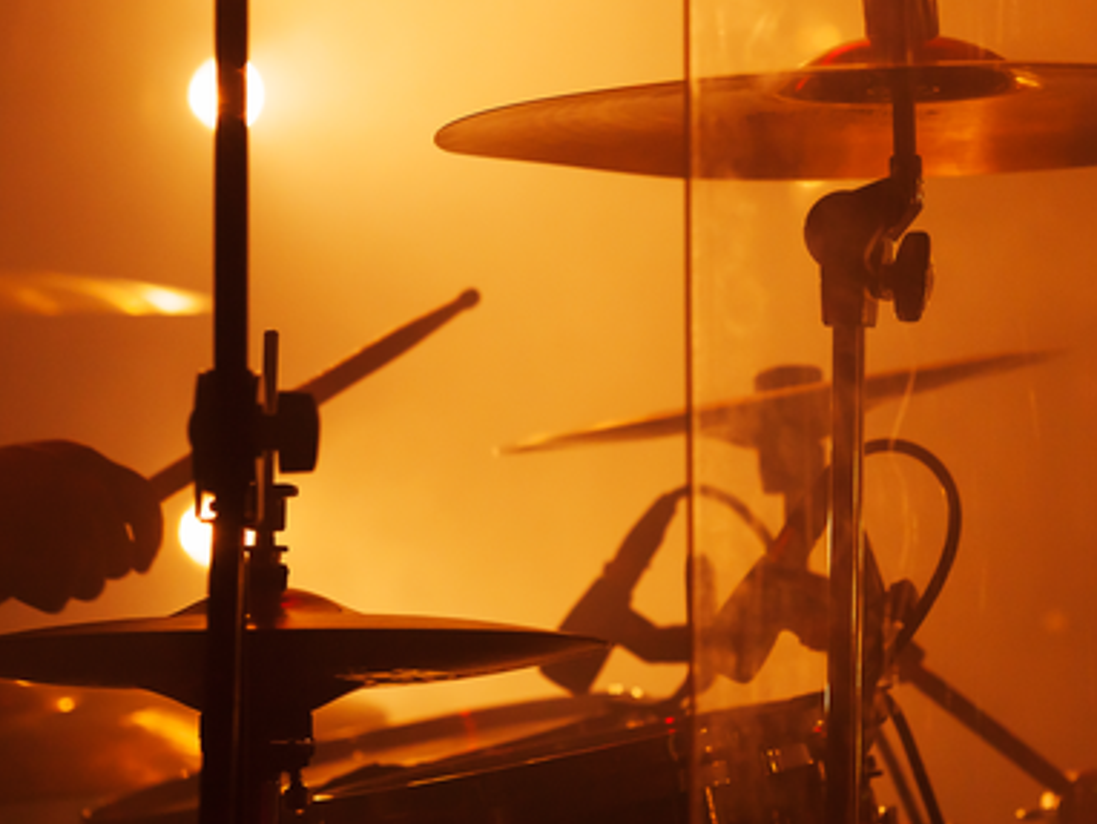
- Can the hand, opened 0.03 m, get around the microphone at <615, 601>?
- Nope
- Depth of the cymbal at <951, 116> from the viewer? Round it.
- About 0.74 m.
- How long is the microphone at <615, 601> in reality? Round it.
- Best guess, 0.15 m.
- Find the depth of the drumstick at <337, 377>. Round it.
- Maybe 0.93 m.
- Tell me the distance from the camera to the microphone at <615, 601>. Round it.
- Close to 0.97 m.
